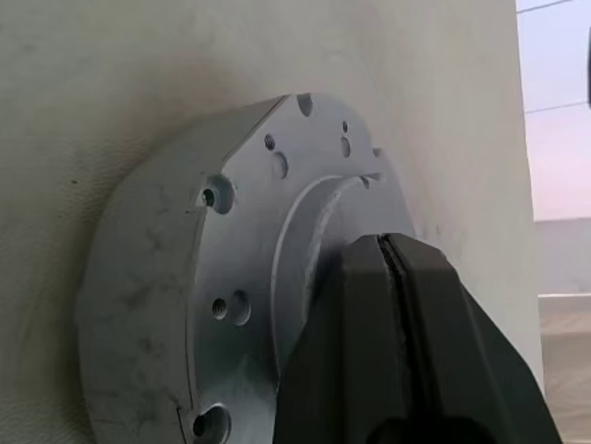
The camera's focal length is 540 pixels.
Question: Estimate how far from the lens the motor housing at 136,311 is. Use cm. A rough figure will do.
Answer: 8 centimetres

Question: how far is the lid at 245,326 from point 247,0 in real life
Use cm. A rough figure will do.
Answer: 10 centimetres

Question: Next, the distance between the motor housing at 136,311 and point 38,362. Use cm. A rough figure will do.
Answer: 2 centimetres

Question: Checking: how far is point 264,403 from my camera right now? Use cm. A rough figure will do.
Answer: 9 centimetres

